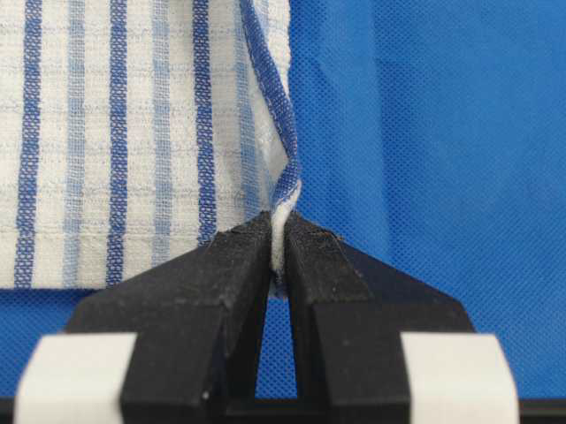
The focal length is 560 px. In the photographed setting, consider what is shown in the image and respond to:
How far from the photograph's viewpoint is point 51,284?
175mm

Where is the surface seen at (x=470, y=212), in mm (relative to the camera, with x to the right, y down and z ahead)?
(66, 2, 192)

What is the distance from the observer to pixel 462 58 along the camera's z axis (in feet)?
0.66

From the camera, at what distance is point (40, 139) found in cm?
18.1

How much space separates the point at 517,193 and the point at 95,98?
147 mm

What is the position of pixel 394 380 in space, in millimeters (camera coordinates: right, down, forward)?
(14, 21, 67)

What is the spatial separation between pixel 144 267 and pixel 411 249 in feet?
0.29

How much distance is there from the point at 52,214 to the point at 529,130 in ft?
0.54

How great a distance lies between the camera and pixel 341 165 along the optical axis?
190 millimetres

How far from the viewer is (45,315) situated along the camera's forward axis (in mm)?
176

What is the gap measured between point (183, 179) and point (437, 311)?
0.12m

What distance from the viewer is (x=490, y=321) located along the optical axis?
187 mm

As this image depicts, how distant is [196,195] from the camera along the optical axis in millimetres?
184

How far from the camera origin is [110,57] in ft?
0.61

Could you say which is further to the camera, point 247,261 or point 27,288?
point 27,288

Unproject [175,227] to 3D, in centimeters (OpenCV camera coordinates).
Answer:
(-3.2, 0.7, 18.1)

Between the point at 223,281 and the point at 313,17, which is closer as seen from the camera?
the point at 223,281

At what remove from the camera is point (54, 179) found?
0.593 ft

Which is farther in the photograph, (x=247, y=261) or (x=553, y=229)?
(x=553, y=229)

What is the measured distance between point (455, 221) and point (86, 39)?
13.9cm

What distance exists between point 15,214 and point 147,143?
0.05 m
